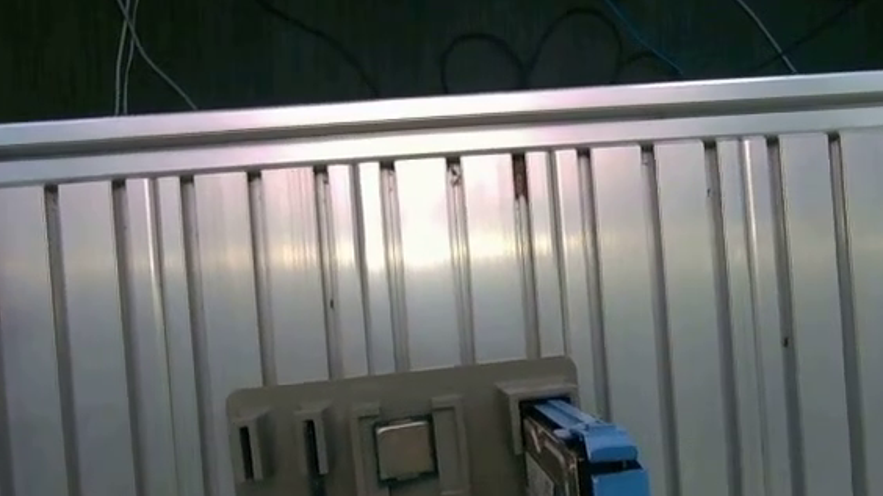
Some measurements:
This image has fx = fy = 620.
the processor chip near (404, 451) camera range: 35.6 cm
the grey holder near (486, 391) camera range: 36.6 cm
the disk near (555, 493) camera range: 25.9 cm
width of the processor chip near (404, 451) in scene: 3.1 cm
